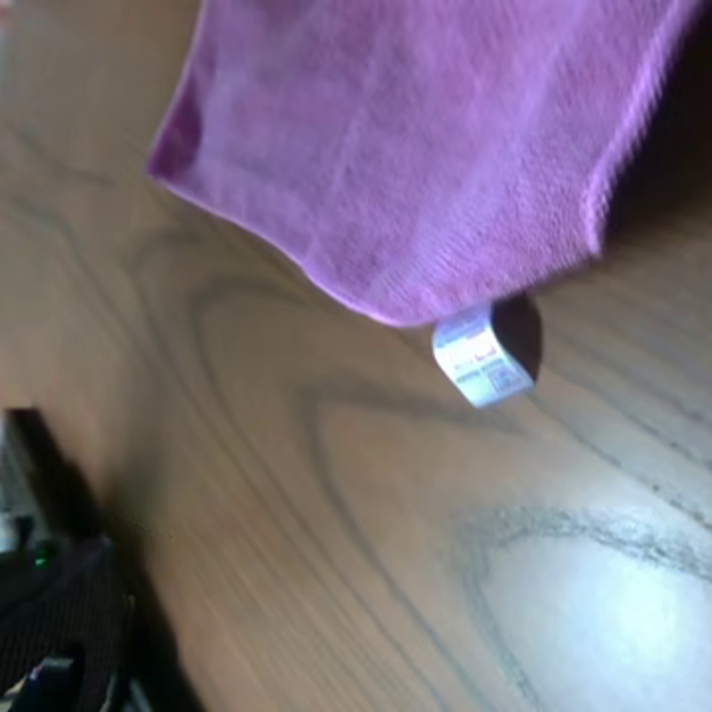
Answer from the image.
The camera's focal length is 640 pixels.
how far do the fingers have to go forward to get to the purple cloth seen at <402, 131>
6.3 in
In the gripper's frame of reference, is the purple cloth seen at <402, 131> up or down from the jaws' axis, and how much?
1.9 in up
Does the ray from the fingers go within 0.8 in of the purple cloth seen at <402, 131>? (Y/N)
N
